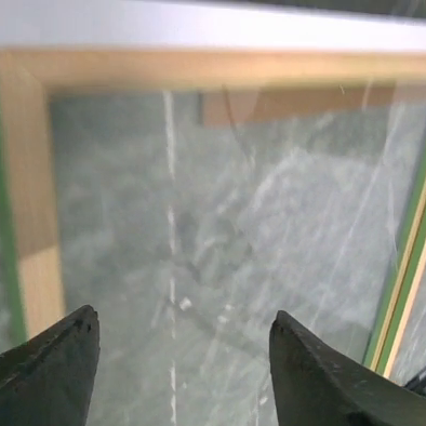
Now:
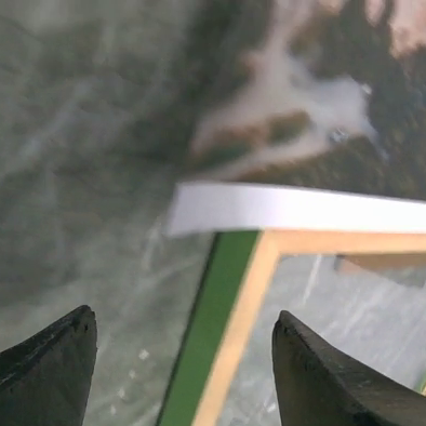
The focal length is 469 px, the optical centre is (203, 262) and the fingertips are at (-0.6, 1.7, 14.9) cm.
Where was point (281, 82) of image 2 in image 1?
out of view
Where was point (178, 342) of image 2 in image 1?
out of view
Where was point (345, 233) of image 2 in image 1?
[150, 52]
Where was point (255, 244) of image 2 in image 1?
out of view
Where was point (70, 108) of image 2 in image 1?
out of view
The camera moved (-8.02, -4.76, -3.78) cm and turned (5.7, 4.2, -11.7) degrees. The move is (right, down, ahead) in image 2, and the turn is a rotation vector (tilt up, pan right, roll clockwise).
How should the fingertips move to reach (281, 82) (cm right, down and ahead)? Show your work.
Match in image 1: out of view, so can't triangulate
Estimated depth ≈ 14.4 cm
Right of the camera = (x - centre x) × depth / focal length = (281 - 203) × 14.4 / 469 = 2.4 cm
Down from the camera = (y - centre y) × depth / focal length = (82 - 262) × 14.4 / 469 = -5.5 cm
Offset = (right, down, depth) - fingertips = (2.4, -5.5, 14.4) - (-0.6, 1.7, 14.9) = (3.0, -7.2, -0.5) cm
Is that point where the fingertips would close? no
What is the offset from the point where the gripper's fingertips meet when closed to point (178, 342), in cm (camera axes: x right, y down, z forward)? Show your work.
Match in image 1: out of view, so can't triangulate
Estimated depth ≈ 21.2 cm
Right of the camera = (x - centre x) × depth / focal length = (178 - 203) × 21.2 / 469 = -1.1 cm
Down from the camera = (y - centre y) × depth / focal length = (342 - 262) × 21.2 / 469 = 3.6 cm
Offset = (right, down, depth) - fingertips = (-1.1, 3.6, 21.2) - (-0.6, 1.7, 14.9) = (-0.5, 1.9, 6.3) cm
Is that point where the fingertips would close? no
